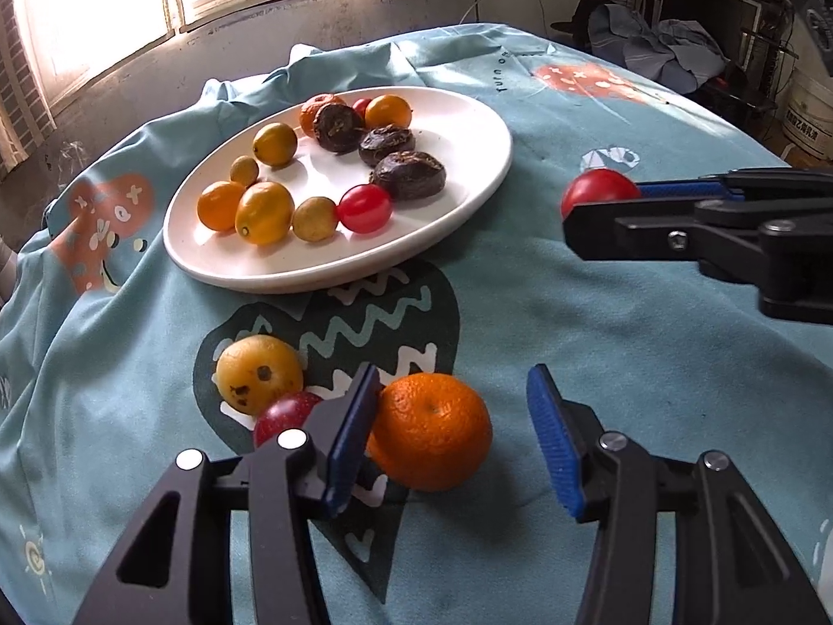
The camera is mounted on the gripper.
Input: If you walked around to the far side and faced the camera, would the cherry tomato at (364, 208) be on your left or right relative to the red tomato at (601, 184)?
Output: Right.
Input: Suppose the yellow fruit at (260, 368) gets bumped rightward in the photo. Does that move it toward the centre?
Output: Yes.
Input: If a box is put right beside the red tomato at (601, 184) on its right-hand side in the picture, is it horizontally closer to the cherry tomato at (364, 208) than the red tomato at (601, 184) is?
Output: No.
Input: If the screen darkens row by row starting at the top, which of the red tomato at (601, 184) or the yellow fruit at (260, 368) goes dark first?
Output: The red tomato.
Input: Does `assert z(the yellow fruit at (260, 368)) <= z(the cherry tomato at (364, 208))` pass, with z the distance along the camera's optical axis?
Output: Yes.
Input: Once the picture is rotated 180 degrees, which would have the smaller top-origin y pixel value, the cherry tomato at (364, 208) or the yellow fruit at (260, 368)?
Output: The yellow fruit.
